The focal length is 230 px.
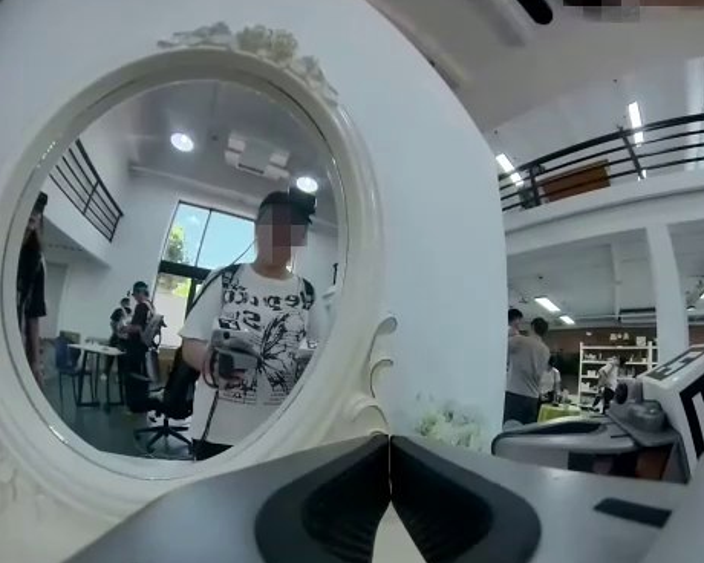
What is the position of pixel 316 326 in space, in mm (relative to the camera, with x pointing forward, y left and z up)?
(302, 48, -59)

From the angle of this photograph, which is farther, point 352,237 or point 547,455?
point 352,237

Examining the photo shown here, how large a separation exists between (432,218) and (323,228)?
0.27 metres

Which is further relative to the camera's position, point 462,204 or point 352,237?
point 462,204

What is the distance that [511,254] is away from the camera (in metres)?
2.44

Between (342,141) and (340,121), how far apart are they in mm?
39

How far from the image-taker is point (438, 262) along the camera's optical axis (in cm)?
47.8

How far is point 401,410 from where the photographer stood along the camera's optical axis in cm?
34.6

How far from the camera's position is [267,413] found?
24.2cm

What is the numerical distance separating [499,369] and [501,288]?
280 mm

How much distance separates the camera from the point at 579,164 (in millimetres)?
2001

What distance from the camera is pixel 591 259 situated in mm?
2100

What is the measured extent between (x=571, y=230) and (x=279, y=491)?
303.5 cm

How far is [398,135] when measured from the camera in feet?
1.55

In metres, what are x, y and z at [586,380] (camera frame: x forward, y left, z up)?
(3.032, -4.870, -1.880)

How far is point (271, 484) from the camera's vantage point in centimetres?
5.5

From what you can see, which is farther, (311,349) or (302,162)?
(302,162)

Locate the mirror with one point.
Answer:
(161, 271)
